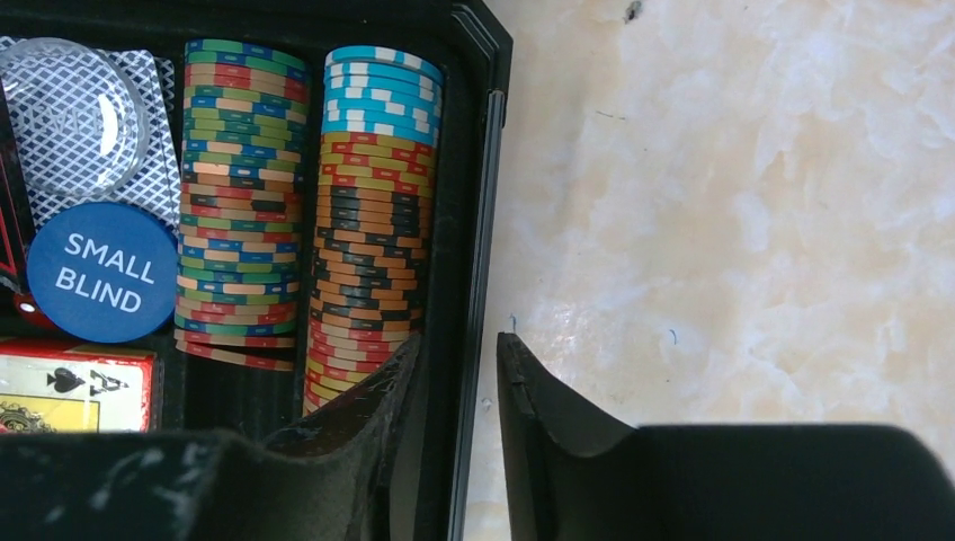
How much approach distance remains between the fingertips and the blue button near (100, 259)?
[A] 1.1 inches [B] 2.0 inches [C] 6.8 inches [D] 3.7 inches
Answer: A
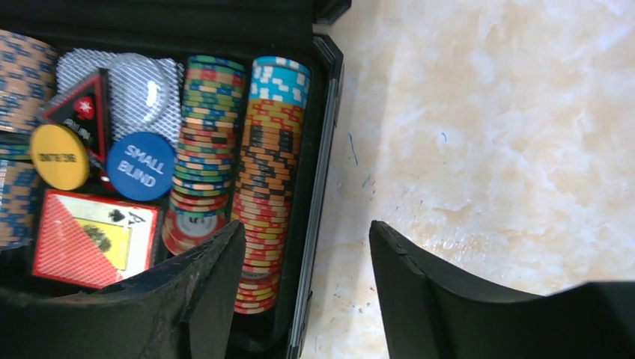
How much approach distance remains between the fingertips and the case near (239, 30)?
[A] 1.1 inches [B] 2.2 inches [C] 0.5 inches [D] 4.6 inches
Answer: D
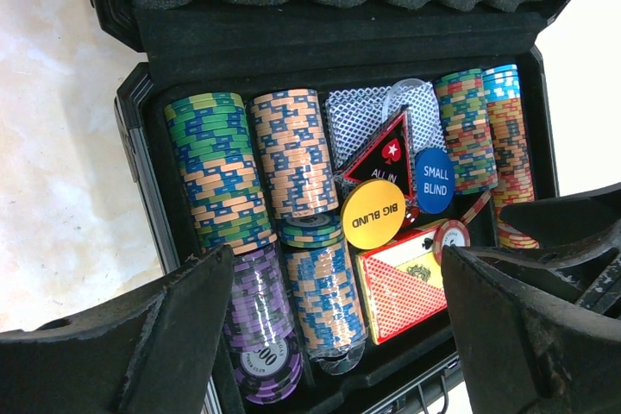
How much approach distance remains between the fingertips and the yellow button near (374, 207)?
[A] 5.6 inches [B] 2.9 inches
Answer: B
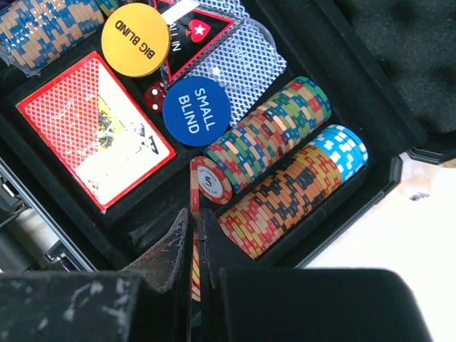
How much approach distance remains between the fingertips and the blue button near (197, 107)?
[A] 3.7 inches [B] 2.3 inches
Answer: A
